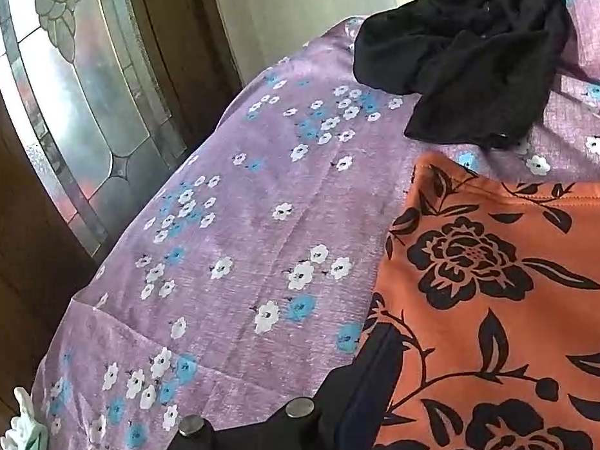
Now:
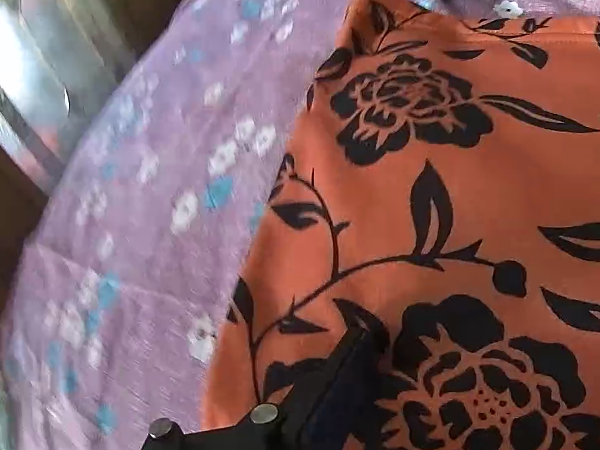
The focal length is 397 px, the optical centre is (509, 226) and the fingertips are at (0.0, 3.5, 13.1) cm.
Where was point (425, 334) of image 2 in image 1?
[490, 423]
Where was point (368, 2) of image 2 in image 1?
[429, 166]
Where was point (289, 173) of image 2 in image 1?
[381, 310]
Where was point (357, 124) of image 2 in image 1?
[433, 276]
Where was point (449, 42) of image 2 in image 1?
[495, 205]
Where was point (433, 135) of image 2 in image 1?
[492, 290]
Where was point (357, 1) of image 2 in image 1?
[420, 165]
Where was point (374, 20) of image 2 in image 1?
[435, 183]
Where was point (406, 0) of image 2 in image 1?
[459, 166]
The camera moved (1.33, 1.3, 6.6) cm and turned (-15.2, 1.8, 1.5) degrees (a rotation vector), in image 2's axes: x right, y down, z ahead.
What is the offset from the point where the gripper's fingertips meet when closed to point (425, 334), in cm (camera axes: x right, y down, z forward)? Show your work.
Match in image 1: (490, 423)
Lens distortion: noticeable, but triangulation still works here
With the camera's turn undone = (490, 423) rotated by (15.2, -1.8, -1.5) degrees = (483, 305)
Disparity in x = 483 - 425 = 58 px
Pixels from centre = 483 - 509 = -26 px
Depth = (focal length · move right - pixels from centre · move ahead) / disparity = (397 · 1.33 - (-26) · 6.6) / 58 = (528.01 - (-171.6)) / 58 = 699.61 / 58 = 12.1 cm
Right of the camera ≈ -2.7 cm
Down from the camera ≈ 3.4 cm
Offset = (right, down, depth) - fingertips = (-2.7, 3.4, 12.1) - (0.0, 3.5, 13.1) = (-2.7, -0.1, -1.0) cm
If I closed now, would that point be between the fingertips? maybe
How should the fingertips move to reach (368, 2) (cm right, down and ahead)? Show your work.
Match in image 1: (429, 166)
Lens distortion: too large to triangulate
Depth by eye ≈ 18.8 cm
Right of the camera ≈ -8.0 cm
Down from the camera ≈ -12.7 cm
Offset = (right, down, depth) - fingertips = (-8.0, -12.7, 18.8) - (0.0, 3.5, 13.1) = (-8.0, -16.2, 5.7) cm
If I closed now, would that point be between the fingertips? no
